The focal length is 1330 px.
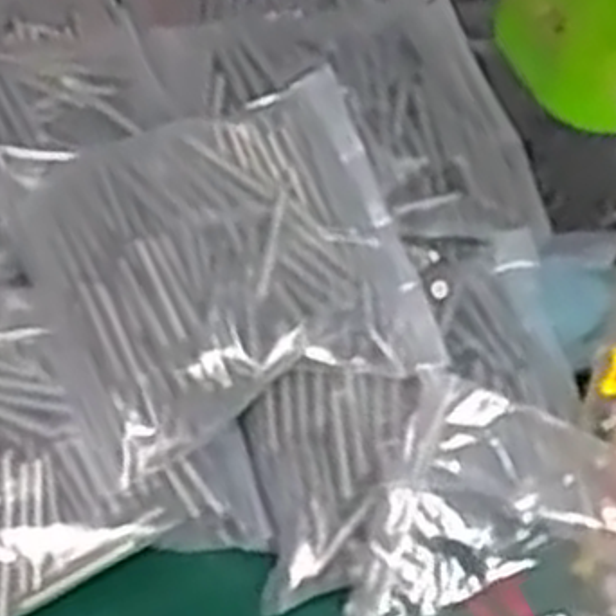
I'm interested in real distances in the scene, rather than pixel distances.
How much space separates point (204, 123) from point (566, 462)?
0.252 m

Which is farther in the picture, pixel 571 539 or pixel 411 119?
pixel 411 119

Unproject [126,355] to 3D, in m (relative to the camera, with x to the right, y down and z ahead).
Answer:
(-0.090, 0.024, 0.658)

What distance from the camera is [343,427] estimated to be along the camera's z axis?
0.665 m

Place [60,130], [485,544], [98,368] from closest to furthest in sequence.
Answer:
1. [485,544]
2. [98,368]
3. [60,130]

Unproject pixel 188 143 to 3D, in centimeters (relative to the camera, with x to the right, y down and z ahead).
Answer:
(-6.3, -8.7, 69.6)

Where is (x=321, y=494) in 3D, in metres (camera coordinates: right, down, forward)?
(0.006, 0.088, 0.643)

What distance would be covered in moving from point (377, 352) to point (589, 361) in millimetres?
105

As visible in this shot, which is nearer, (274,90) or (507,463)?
(507,463)

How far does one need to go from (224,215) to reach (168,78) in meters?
0.164

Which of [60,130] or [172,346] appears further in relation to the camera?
[60,130]

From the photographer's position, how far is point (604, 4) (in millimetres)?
480

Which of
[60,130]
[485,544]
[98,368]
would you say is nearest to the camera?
[485,544]

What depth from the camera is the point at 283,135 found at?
708 millimetres

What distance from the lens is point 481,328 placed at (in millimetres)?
696

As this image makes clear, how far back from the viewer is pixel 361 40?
2.691 ft

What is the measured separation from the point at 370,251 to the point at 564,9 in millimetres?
216

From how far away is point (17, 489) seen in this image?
62.6cm

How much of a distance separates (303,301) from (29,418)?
0.478 ft

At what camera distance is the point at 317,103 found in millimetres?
732

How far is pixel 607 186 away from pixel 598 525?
0.825 feet

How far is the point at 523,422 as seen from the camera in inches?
25.04

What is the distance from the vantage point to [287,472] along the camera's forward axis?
657mm
